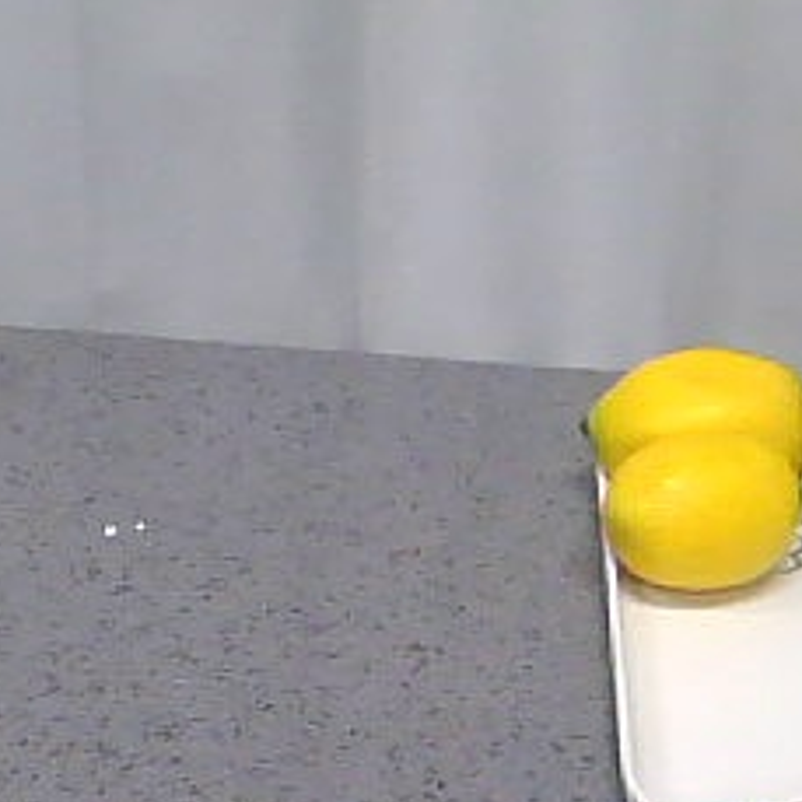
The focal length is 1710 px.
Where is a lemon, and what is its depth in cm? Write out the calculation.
Position in the image: (705, 513)
Edge pixels: (604, 513), (800, 513)
Size in pixels = 800 - 604 = 196 px
Physical size ~ 6.9 cm
Depth = focal length * physical size / size in pixels = 1710 * 6.9 / 196 = 60.2 cm
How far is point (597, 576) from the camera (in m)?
0.637
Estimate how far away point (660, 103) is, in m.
0.730
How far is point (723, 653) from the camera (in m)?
0.591
